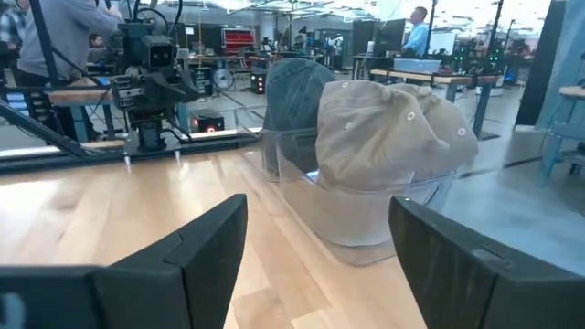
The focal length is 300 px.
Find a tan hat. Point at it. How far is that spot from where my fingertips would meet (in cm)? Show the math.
Where the fingertips would meet: at (320, 214), depth ≈ 10.9 cm
Tan hat: at (378, 144), depth ≈ 31.9 cm
Forward = object depth - fingertip depth = 31.9 - 10.9 = 21.0 cm
Right of the fingertips ≈ 8.3 cm
Down from the fingertips ≈ -3.9 cm
Straight-line distance = sqrt(forward^2 + right^2 + down^2) = sqrt(21.0^2 + 8.3^2 + (-3.9)^2) = 22.9 cm
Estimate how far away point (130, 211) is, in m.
0.47
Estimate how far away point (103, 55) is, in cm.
216.0
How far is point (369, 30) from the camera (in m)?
4.28
